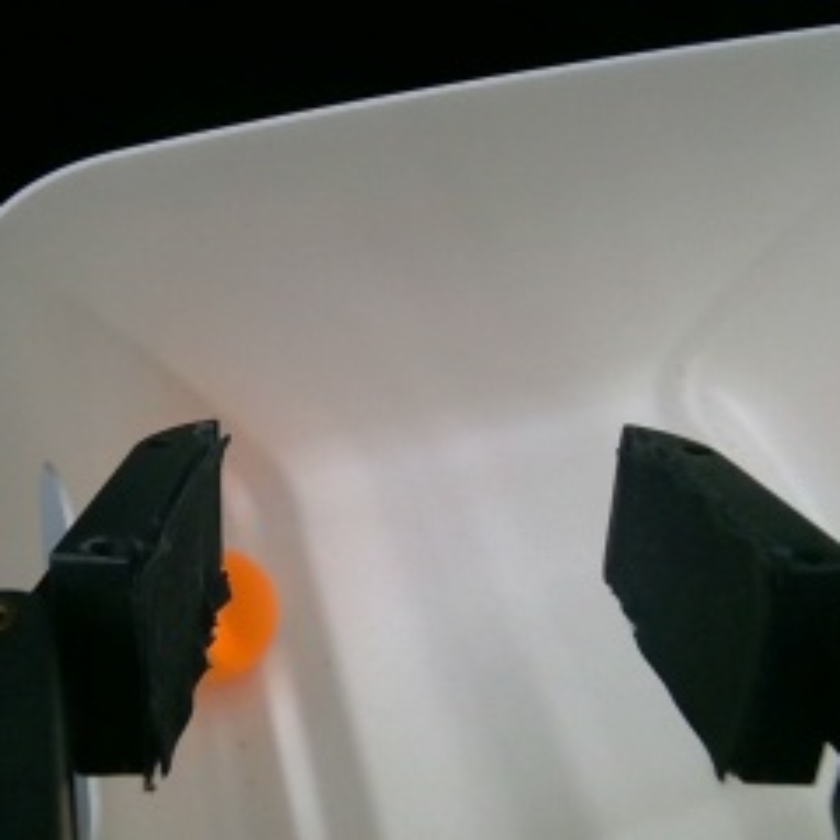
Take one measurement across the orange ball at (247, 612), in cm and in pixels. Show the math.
True span ≈ 3.7 cm
Edge pixels: (236, 674), (256, 564)
Span in the image = √((256 − 236)² + (674 − 564)²) = 112 px
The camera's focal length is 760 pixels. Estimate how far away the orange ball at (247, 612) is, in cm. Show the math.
Depth = focal length × true span / span in the image = 760 × 3.7 / 112 = 25.1 cm
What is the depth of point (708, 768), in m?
0.232
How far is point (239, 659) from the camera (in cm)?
24.7
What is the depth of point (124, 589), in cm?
7.0
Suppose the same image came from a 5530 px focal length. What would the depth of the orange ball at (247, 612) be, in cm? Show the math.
Depth = focal length × true span / span in the image = 5530 × 3.7 / 112 = 182.7 cm
